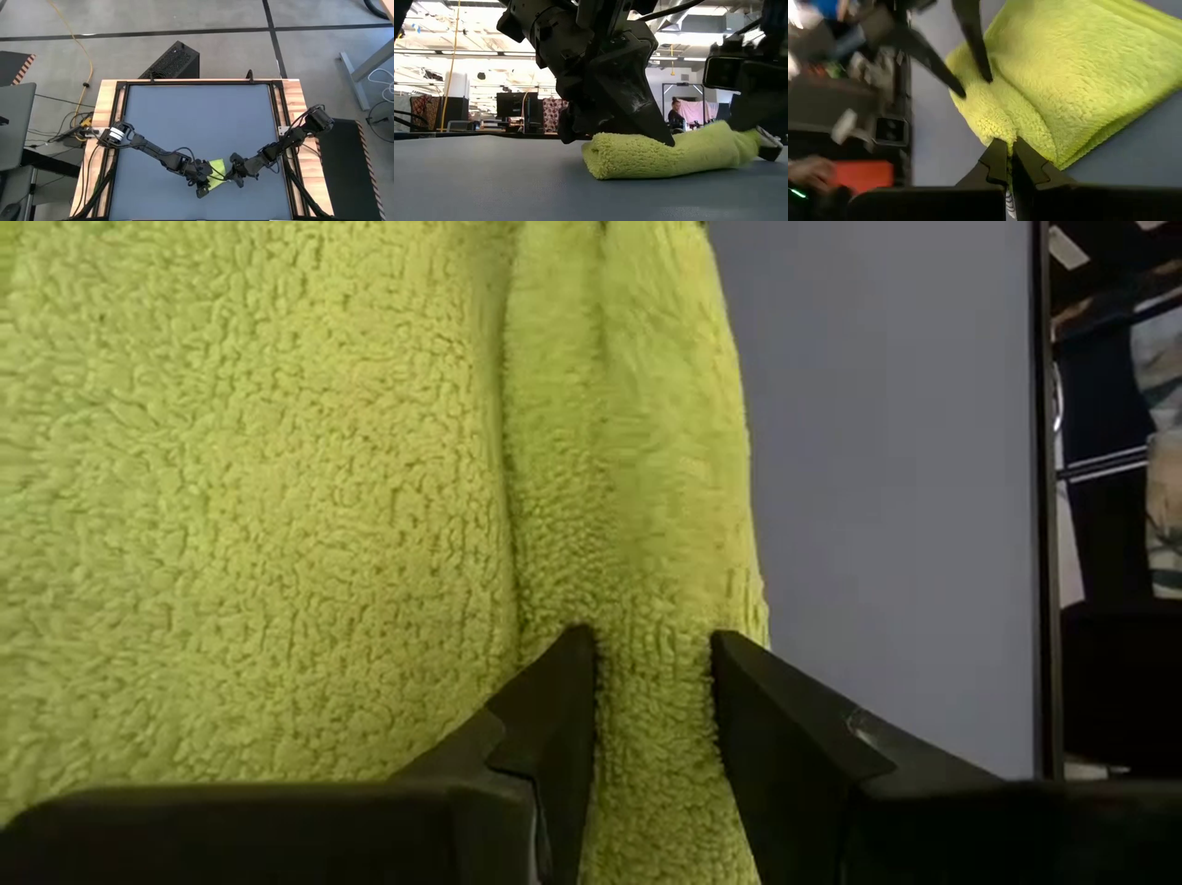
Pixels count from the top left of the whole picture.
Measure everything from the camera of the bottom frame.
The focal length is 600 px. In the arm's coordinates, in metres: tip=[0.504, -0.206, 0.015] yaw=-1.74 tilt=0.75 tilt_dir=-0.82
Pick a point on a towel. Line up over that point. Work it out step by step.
Towel: pixel (648, 591)
Where the gripper would land: (652, 663)
Gap right in the picture ≈ -0.008 m
Gap up in the picture ≈ 0.011 m
Picture right, in the arm's axes = (cos(yaw), sin(yaw)) = (cos(-1.74), sin(-1.74)) = (-0.168, -0.986)
Picture up, in the arm's axes = (-sin(yaw), cos(yaw)) = (0.986, -0.168)
Move = gap right · picture right + gap up · picture up = -0.008 · (-0.168, -0.986) + 0.011 · (0.986, -0.168) = (0.012, 0.006) m
New position = tip + move = (0.504, -0.206) + (0.012, 0.006) = (0.516, -0.200) m
Distance to move = √(0.012² + 0.006²) = 0.013 m
Lined up already (within 0.02 m)? 0.013 < 0.02, so yes
